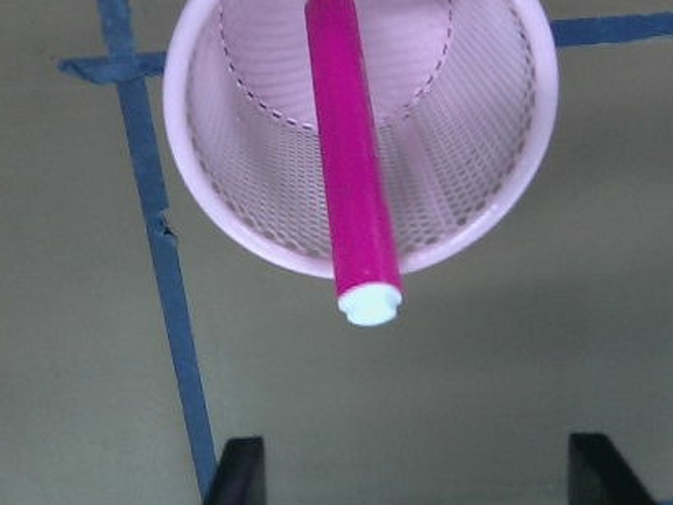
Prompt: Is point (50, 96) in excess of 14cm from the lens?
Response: Yes.

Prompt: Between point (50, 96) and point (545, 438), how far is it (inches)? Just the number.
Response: 10.2

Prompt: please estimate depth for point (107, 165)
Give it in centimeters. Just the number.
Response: 28.0

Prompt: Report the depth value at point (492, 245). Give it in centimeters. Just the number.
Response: 30.7

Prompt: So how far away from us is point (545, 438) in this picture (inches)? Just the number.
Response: 14.1

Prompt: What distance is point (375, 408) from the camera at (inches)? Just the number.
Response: 13.5

